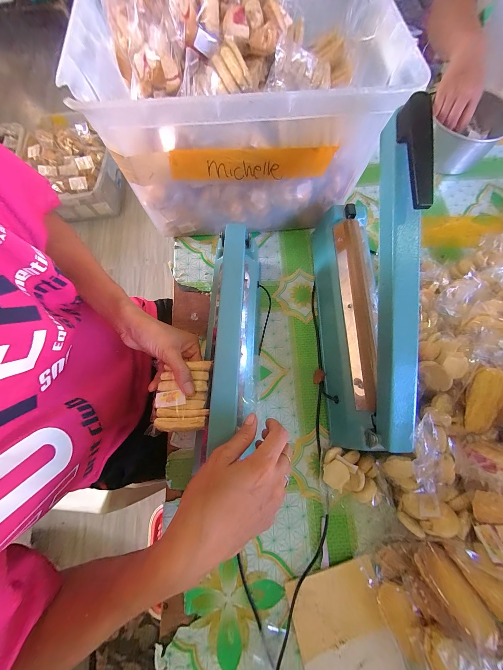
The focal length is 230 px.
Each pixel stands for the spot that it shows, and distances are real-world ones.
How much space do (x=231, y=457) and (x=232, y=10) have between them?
1.804 ft

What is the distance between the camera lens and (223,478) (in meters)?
0.185

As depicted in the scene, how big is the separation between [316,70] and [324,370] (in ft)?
1.437

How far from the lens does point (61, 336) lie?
253 millimetres

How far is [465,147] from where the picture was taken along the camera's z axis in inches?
17.78

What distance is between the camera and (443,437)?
27.3 centimetres

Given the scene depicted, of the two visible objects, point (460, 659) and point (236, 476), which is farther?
point (460, 659)

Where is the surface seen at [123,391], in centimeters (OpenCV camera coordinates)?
(-19.5, 8.6, 34.8)

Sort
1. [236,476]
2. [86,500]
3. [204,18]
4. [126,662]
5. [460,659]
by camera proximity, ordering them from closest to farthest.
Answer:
[236,476] < [460,659] < [204,18] < [86,500] < [126,662]

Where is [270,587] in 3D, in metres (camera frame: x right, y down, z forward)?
(0.025, 0.331, 0.298)

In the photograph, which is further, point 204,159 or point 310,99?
point 204,159

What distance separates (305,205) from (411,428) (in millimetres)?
387

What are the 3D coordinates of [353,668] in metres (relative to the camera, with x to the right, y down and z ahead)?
(0.123, 0.403, 0.275)

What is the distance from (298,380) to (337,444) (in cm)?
10.9

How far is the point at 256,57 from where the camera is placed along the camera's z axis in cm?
32.3

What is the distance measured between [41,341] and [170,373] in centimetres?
13.0

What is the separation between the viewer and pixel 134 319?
277mm

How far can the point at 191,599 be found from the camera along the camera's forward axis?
28.9 centimetres

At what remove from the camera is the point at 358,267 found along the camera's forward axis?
13.80 inches

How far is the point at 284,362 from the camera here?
1.297 feet

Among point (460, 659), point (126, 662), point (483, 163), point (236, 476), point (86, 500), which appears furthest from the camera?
point (126, 662)

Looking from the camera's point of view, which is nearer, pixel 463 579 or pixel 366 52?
pixel 463 579

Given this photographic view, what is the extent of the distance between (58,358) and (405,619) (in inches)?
19.51
